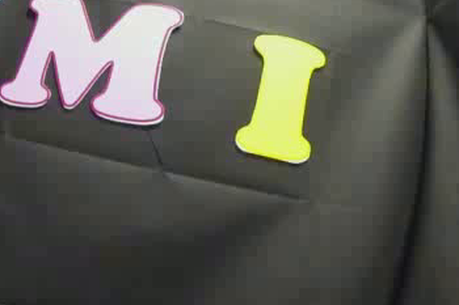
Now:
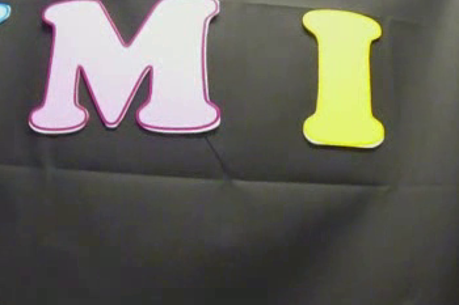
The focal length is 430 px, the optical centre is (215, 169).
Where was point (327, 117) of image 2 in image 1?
[259, 130]
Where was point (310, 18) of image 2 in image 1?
[261, 41]
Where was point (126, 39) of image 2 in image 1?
[96, 36]
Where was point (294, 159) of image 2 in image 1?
[224, 162]
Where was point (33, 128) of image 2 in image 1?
[0, 99]
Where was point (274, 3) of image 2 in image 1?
[234, 23]
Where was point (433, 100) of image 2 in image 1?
[363, 128]
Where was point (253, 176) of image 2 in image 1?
[182, 170]
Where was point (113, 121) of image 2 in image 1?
[70, 103]
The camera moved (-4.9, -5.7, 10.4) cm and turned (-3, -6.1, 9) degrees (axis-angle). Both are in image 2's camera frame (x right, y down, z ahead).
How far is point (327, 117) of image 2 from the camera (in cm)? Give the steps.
Same point in image 1: (259, 130)
Lens distortion: too large to triangulate
Estimated depth ≈ 88.4 cm
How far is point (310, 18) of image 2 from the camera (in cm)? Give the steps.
Same point in image 1: (261, 41)
Lens distortion: too large to triangulate
Estimated depth ≈ 91.0 cm
